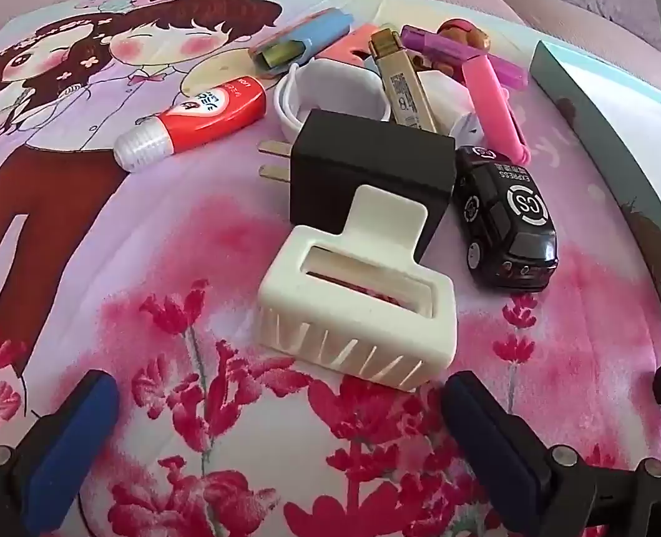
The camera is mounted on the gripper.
What is the distance between the point at (249, 429) and the point at (269, 17), measured point to point (m)? Return JSON. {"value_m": 0.286}
From where the camera stands, is the point at (525, 172) or the point at (319, 270) closer? Return JSON. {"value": "point at (319, 270)"}
I want to know how far the point at (105, 287) is from the camera. Report lengths in m. Return JSON. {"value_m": 0.114}
how far away is the point at (269, 17) from the camera in this shot
Report lengths in m. Return JSON. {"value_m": 0.250}
Distance of the point at (392, 476) from the lens (m)? Return JSON. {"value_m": 0.093}
What's the depth of the point at (249, 429) in this frame (m)? Return JSON. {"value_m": 0.096}
